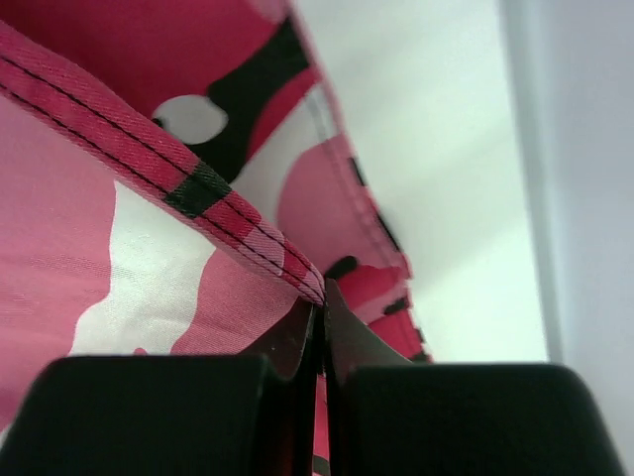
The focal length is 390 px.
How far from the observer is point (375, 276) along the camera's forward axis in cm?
23.7

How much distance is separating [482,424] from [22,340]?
8.09 inches

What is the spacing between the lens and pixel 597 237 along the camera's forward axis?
28.3 cm

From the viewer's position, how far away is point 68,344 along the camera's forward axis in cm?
18.1

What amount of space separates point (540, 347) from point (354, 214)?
253mm

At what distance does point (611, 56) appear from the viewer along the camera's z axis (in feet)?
0.692

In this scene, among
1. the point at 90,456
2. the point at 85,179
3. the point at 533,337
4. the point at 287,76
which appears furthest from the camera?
the point at 533,337

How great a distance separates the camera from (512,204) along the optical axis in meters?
0.270

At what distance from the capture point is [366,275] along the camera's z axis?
235 mm

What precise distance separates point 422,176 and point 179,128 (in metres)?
0.137

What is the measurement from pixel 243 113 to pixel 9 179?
94 mm

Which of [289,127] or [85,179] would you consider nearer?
[85,179]

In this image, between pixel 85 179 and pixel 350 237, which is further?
pixel 350 237

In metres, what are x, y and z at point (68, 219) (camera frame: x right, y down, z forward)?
(-0.104, -0.008, 0.158)

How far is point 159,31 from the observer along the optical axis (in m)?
0.149

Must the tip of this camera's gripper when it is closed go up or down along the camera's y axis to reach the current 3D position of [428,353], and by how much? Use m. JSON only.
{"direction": "down", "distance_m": 0.067}

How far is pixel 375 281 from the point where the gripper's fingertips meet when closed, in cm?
9.5

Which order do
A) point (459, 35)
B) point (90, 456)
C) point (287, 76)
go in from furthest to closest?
point (459, 35), point (287, 76), point (90, 456)

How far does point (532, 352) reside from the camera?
0.351 meters

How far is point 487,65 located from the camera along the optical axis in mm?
220

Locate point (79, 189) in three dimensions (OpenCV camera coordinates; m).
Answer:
(-0.097, -0.020, 0.153)

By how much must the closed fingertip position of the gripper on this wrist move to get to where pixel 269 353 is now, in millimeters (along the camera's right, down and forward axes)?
(-9, 5, -69)

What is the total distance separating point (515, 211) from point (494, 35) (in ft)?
0.390

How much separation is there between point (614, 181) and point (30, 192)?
0.319m

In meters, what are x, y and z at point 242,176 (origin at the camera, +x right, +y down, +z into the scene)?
(-0.039, -0.031, 0.187)

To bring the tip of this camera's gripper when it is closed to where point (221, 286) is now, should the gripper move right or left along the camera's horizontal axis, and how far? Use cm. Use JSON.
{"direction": "left", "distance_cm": 4.5}

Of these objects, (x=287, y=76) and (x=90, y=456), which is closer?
(x=90, y=456)
